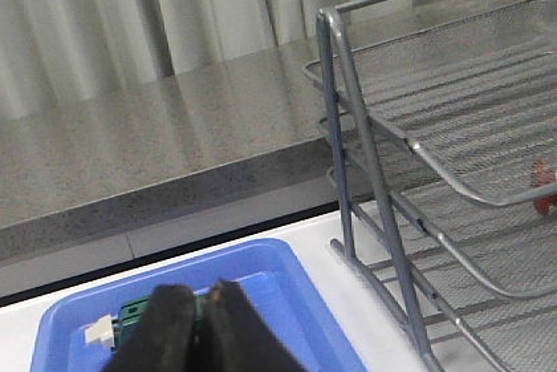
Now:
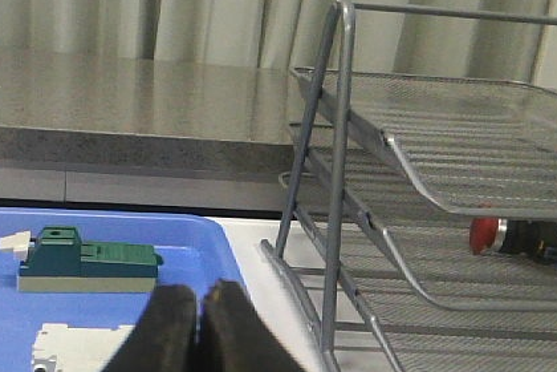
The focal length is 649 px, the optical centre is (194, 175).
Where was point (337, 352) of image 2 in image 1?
[434, 347]
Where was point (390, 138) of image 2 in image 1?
[416, 145]
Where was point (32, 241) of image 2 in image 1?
[114, 323]
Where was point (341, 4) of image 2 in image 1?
[325, 15]
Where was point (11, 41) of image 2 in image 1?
[38, 104]
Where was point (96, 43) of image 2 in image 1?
[115, 76]
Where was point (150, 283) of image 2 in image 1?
hidden
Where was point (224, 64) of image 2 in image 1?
[243, 52]
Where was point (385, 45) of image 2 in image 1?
out of view
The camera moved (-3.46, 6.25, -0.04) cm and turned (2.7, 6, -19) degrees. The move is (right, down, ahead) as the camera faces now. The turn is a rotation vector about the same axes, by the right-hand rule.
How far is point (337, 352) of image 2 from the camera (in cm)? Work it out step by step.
In image 1: (434, 347)
Lens distortion: small
With the camera's turn undone = (434, 347) rotated by (-2.7, -6, 19) degrees = (291, 432)
Shift in y = 432 - 352 = 80 px
Pixels from centre = 432 - 175 = 257 px
Depth = (focal length * move down - pixels from centre * move ahead) / shift = (649 * 6.25 - 257 * (-0.04)) / 80 = (4056.25 - (-10.28)) / 80 = 4066.53 / 80 = 50.8 cm
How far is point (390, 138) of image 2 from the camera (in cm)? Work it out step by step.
In image 1: (416, 145)
Lens distortion: small
With the camera's turn undone = (416, 145) rotated by (-2.7, -6, 19) degrees = (337, 236)
Shift in y = 236 - 138 = 98 px
Pixels from centre = 236 - 175 = 61 px
Depth = (focal length * move down - pixels from centre * move ahead) / shift = (649 * 6.25 - 61 * (-0.04)) / 98 = (4056.25 - (-2.44)) / 98 = 4058.69 / 98 = 41.4 cm
